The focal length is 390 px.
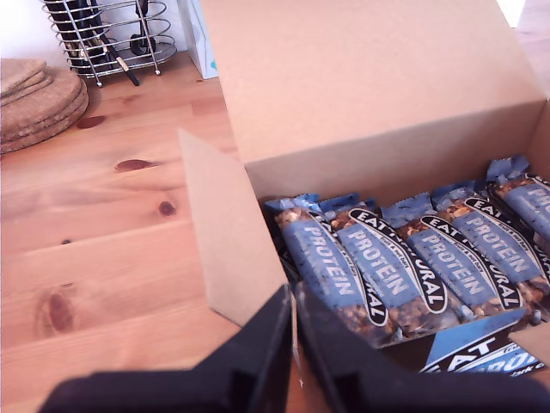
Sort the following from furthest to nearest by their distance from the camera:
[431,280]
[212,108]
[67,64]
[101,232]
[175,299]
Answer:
[67,64], [212,108], [101,232], [175,299], [431,280]

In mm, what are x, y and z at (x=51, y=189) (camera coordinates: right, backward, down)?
(-238, -404, -22)

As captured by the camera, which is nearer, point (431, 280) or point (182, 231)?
point (431, 280)

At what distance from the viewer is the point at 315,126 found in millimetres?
270

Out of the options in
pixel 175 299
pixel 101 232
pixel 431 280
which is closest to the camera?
pixel 431 280

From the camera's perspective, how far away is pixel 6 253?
33.8 cm

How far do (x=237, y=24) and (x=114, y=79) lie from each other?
1.229 ft

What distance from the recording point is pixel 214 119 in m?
0.483

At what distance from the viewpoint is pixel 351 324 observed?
0.703 feet

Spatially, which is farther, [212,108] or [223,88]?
[212,108]

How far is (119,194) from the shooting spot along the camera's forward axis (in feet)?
1.270

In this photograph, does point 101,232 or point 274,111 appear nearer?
point 274,111

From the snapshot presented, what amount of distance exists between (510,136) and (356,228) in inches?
5.76

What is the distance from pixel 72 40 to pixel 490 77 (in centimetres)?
56.0

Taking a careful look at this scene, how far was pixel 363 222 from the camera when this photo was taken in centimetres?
27.3

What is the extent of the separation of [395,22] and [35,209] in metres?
0.367

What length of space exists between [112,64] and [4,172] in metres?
0.253

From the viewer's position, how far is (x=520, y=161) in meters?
0.312

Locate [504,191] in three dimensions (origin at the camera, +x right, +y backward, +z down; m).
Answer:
(0.172, -0.300, -0.015)

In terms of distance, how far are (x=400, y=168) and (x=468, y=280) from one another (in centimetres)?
9.6

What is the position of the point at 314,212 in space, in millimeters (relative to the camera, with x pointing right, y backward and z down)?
(24, -277, 1)

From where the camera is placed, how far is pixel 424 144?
11.25 inches

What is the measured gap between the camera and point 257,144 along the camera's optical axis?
0.264 m
